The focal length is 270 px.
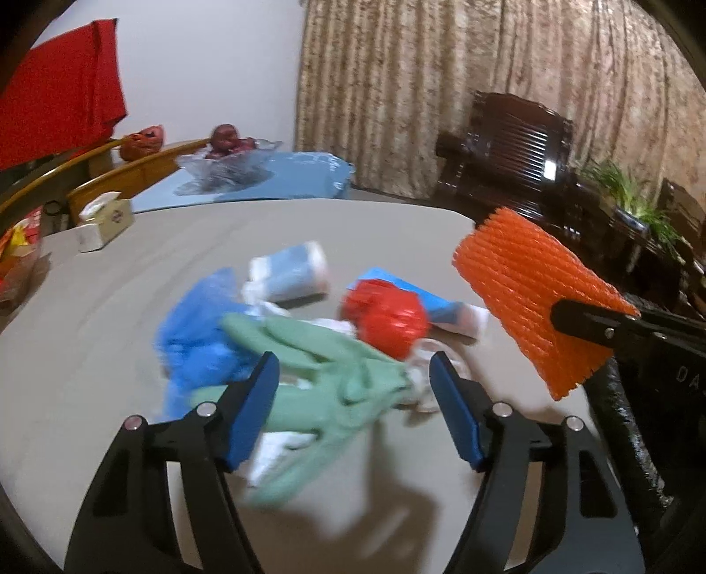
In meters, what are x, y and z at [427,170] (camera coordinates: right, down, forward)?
(0.563, -0.926, 1.924)

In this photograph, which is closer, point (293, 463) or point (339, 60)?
point (293, 463)

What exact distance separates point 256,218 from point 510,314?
1.238 feet

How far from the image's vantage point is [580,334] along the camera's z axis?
9.7 centimetres

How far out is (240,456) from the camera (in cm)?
6.4

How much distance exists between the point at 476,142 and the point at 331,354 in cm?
176.5

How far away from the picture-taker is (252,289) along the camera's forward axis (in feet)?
0.702

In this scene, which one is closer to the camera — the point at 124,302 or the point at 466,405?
the point at 466,405

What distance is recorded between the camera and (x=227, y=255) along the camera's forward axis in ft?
1.009

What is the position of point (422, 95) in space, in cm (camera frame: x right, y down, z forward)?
(50.5, -145.1, 160.8)

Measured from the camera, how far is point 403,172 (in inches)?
79.64

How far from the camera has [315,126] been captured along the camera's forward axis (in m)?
2.102

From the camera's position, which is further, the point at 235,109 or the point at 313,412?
the point at 235,109

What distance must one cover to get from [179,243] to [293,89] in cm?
236.7

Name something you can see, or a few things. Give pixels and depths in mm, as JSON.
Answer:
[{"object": "blue plastic bag", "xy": [199, 336], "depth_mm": 139}, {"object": "green glove", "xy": [327, 371], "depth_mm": 155}]

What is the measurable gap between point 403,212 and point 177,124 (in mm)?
1630

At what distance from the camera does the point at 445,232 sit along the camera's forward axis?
401 mm

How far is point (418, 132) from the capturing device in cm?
178.9
